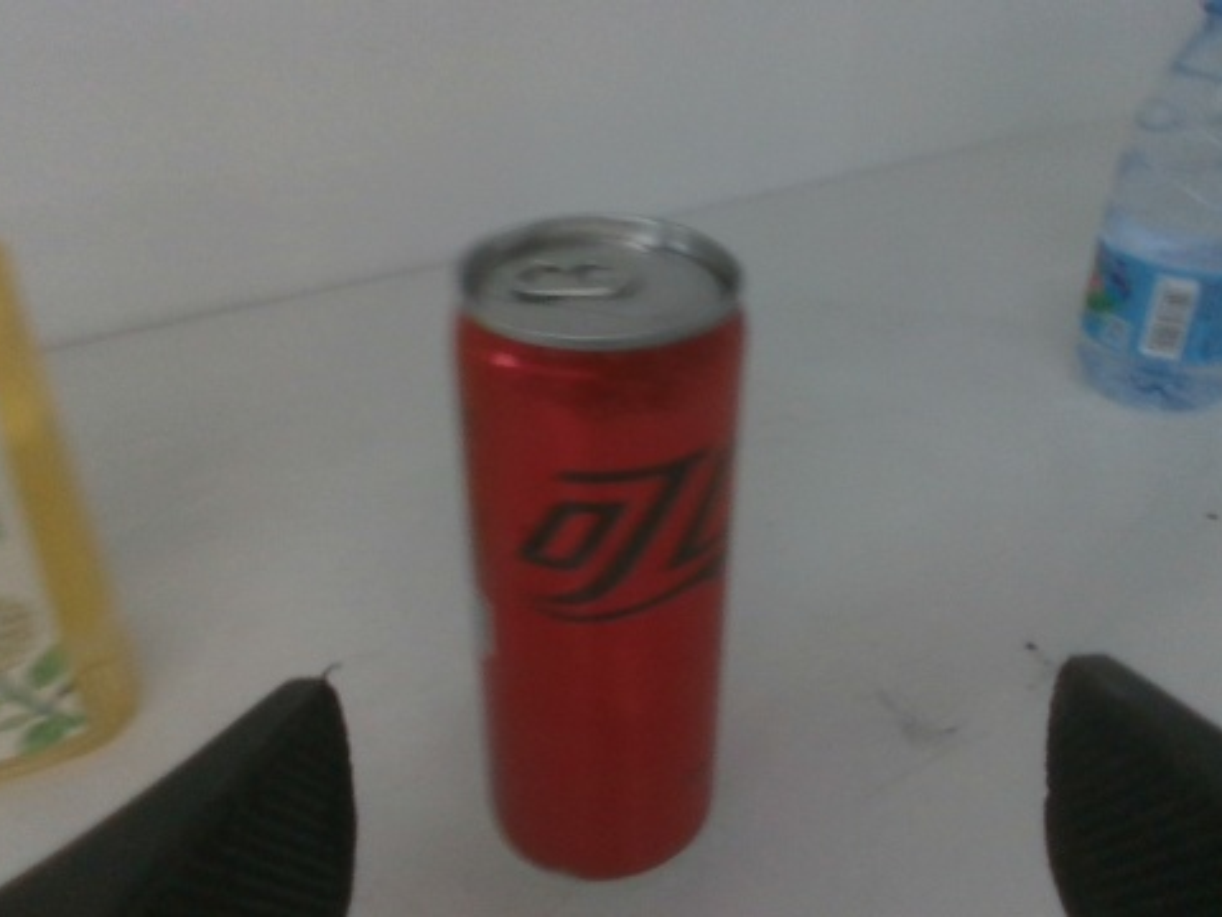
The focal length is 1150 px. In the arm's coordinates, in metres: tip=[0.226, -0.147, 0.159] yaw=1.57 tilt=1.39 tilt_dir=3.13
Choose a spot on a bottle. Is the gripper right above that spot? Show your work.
Bottle: pixel (1202, 199)
Where the gripper would land: below the picture
Gap right in the picture: about 0.190 m
Gap up in the picture: about 0.303 m
Picture right, in the arm's axes = (cos(yaw), sin(yaw)) = (cos(1.57), sin(1.57)) = (0.001, 1.000)
Picture up, in the arm's axes = (-sin(yaw), cos(yaw)) = (-1.000, 0.001)
Move = gap right * picture right + gap up * picture up = 0.190 * (0.001, 1.000) + 0.303 * (-1.000, 0.001) = (-0.303, 0.190) m
Goal = tip + move = (0.226, -0.147) + (-0.303, 0.190) = (-0.077, 0.043) m
Distance to move = sqrt((-0.303)^2 + 0.190^2) = 0.358 m
Lined up (within 0.02 m)? 0.358 >= 0.02, so no
